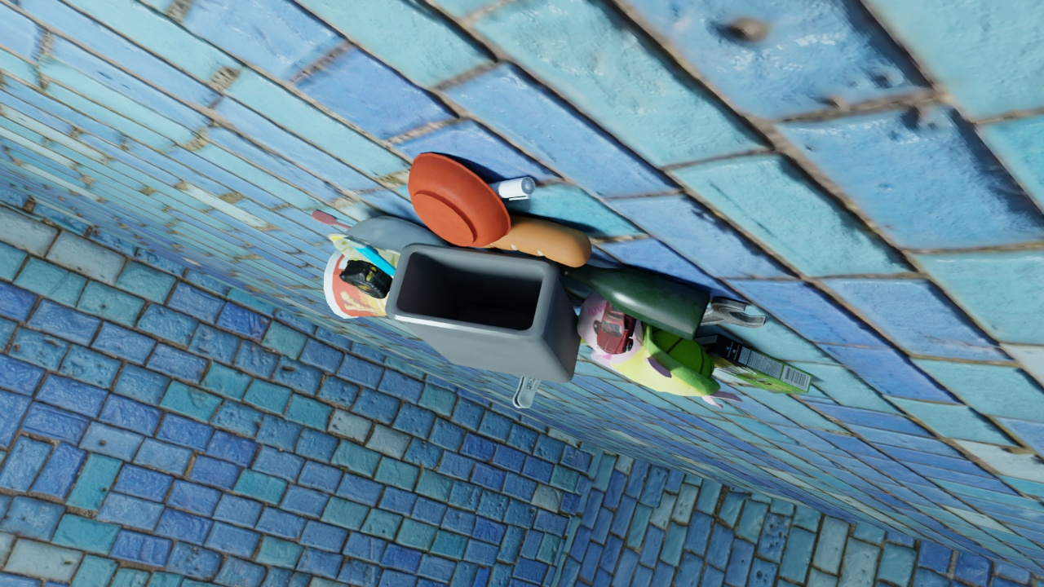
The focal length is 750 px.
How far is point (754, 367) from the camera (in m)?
1.01
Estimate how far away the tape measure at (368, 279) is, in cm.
105.6
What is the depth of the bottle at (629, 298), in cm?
84.0
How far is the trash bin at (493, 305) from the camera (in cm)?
92.8
